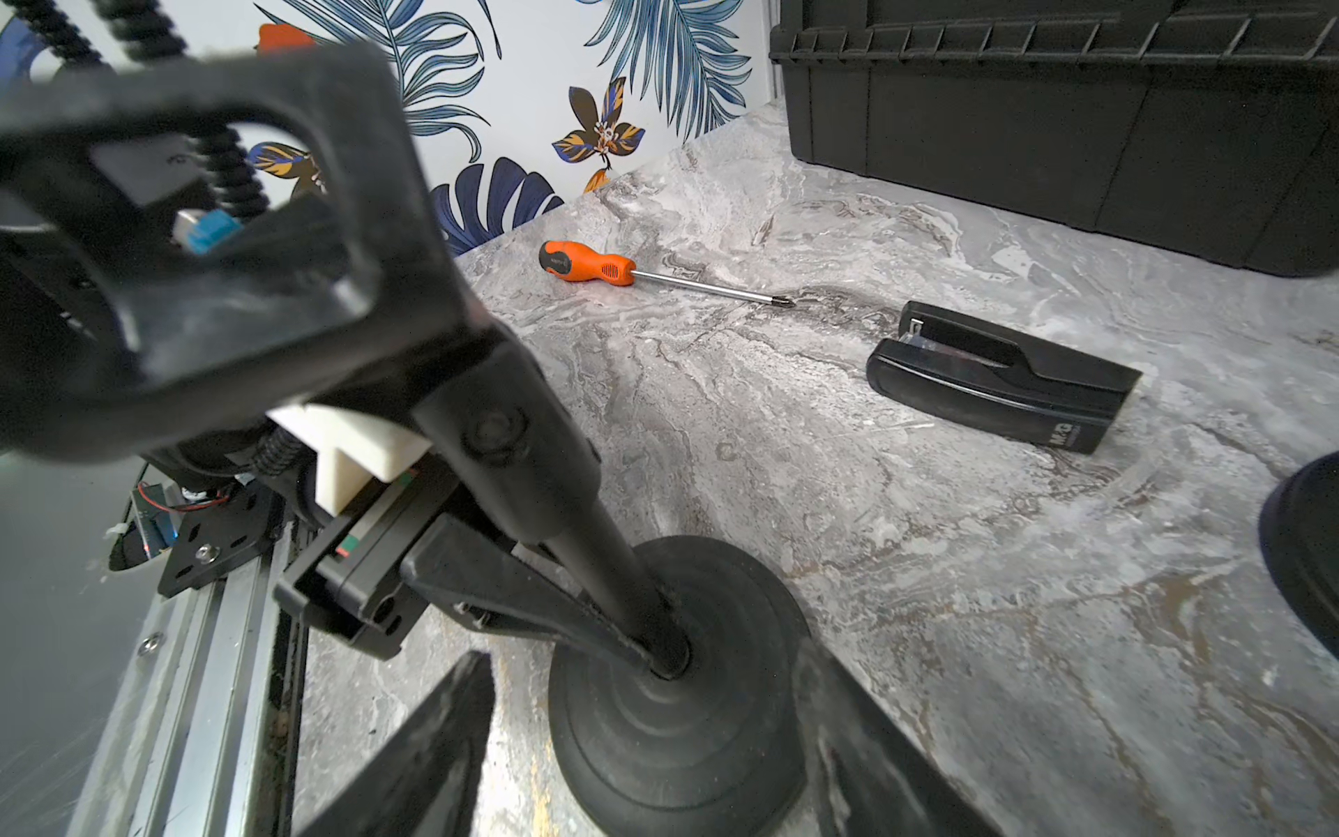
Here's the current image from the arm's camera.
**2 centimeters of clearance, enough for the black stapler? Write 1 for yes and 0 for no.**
0

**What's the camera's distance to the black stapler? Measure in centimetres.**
Roughly 23 centimeters

